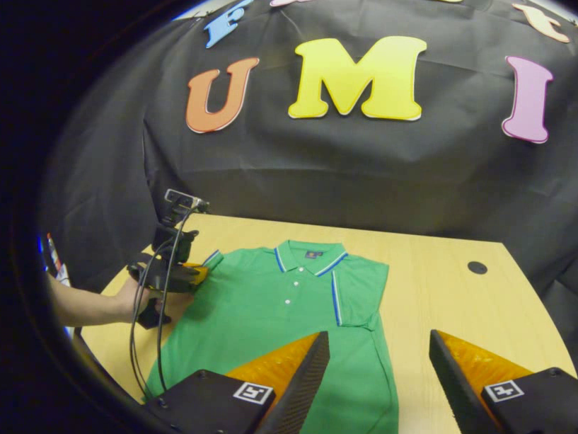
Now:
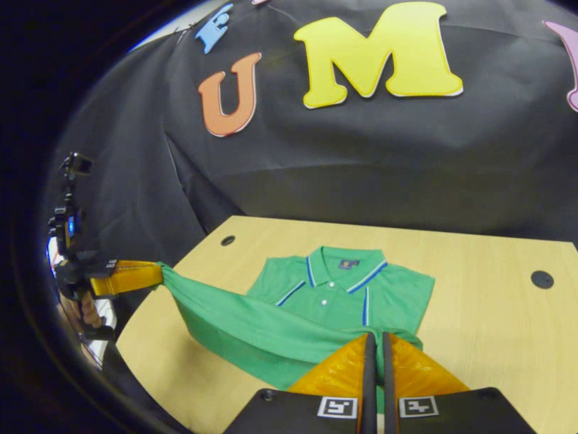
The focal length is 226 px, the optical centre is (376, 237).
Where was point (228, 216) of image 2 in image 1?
[191, 212]
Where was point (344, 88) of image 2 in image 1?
[326, 105]
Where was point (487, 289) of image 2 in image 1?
[433, 273]
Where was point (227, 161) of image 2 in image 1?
[202, 157]
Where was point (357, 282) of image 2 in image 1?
[323, 268]
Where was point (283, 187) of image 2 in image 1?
[252, 186]
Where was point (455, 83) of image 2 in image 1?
[416, 110]
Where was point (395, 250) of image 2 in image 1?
[353, 244]
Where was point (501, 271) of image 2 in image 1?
[445, 262]
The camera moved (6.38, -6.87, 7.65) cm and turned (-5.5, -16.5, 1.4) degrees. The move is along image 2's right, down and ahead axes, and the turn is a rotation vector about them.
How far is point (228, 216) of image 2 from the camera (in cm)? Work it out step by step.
Match in image 1: (191, 212)
Lens distortion: too large to triangulate
Estimated depth ≈ 77.0 cm
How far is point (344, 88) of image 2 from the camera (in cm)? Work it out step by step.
Match in image 1: (326, 105)
Lens distortion: too large to triangulate
Estimated depth ≈ 37.3 cm
